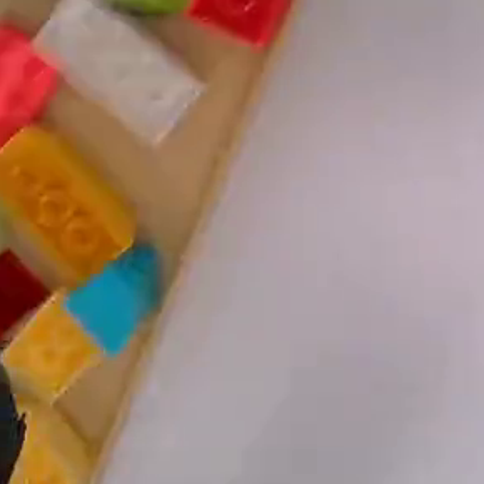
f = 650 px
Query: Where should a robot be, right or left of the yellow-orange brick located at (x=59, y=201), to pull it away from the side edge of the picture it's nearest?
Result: right
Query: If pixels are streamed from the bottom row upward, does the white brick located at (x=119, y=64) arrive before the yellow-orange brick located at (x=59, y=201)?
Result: no
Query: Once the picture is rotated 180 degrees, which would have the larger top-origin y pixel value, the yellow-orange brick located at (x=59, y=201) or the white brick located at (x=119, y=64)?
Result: the white brick
